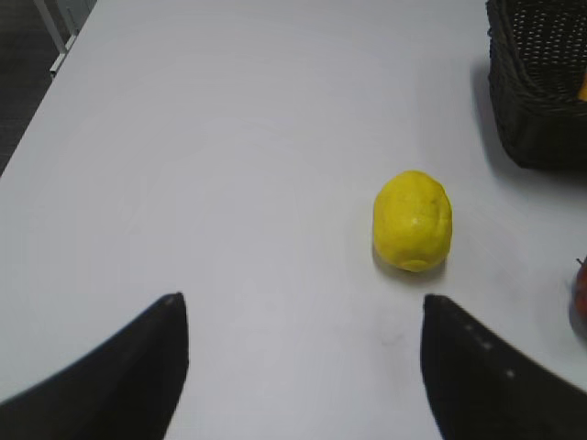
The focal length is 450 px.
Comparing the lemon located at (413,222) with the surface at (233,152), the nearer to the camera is the lemon located at (413,222).
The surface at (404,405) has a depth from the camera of 32.0 centimetres.
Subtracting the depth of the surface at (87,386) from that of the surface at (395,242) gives 26.7 centimetres.
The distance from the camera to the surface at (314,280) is 38.3 centimetres.
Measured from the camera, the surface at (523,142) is 40.9 centimetres away.
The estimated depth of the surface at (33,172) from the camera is 46.4 centimetres.
